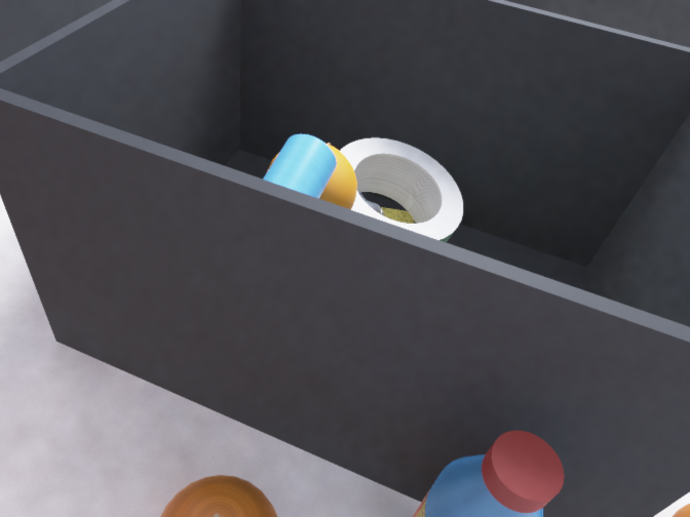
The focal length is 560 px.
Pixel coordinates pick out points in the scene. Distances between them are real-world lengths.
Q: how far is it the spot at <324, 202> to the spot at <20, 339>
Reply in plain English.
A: The Euclidean distance from the spot at <324, 202> to the spot at <20, 339> measures 12.3 inches.
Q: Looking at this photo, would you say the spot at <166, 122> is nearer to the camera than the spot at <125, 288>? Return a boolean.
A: false
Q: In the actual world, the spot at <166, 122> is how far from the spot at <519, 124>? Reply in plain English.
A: The distance separating the spot at <166, 122> and the spot at <519, 124> is roughly 11.8 inches.
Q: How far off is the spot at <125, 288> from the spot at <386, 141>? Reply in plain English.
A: The vector from the spot at <386, 141> to the spot at <125, 288> has a length of 10.1 inches.
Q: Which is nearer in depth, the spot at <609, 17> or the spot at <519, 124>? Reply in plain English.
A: Checking the spot at <609, 17> against the spot at <519, 124>, the one with less depth is the spot at <519, 124>.
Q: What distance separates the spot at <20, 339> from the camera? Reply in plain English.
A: The spot at <20, 339> has a depth from the camera of 16.7 inches.
